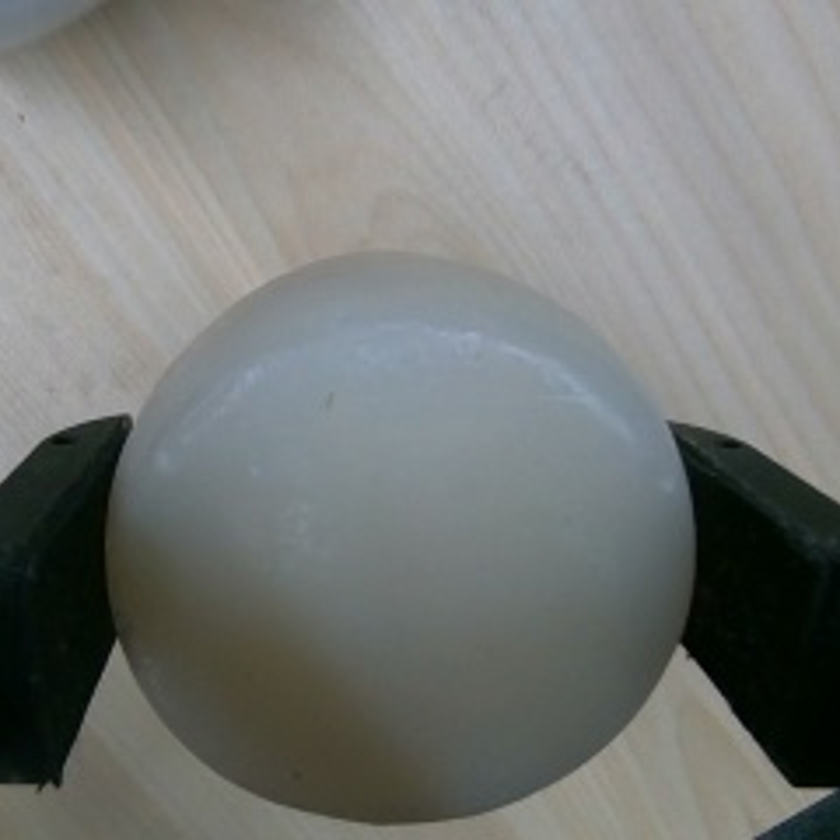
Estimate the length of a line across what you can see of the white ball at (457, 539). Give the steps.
Physical span ~ 6.2 cm
Opposite edges: (110, 539), (691, 539)
Span in pixels = 691 - 110 = 581 px
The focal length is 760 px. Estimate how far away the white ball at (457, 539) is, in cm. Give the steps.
Distance from the camera = focal length * physical span / span in pixels = 760 * 6.2 / 581 = 8.1 cm
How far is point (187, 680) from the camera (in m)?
0.082
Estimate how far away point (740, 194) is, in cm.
19.1
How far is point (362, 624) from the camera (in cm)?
7.8
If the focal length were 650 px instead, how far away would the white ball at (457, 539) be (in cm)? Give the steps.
Distance from the camera = focal length * physical span / span in pixels = 650 * 6.2 / 581 = 6.9 cm
